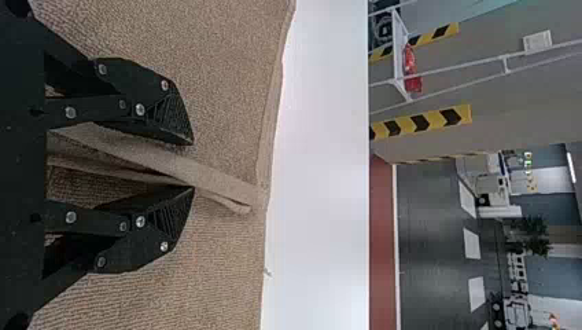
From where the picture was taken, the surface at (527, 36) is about 171 centimeters away.
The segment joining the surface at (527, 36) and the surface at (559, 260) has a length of 1200 centimeters.
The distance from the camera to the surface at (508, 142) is 214 centimeters.
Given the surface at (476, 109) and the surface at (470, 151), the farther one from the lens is the surface at (470, 151).
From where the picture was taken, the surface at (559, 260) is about 1005 centimeters away.
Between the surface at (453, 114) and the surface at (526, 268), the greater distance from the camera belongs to the surface at (526, 268).
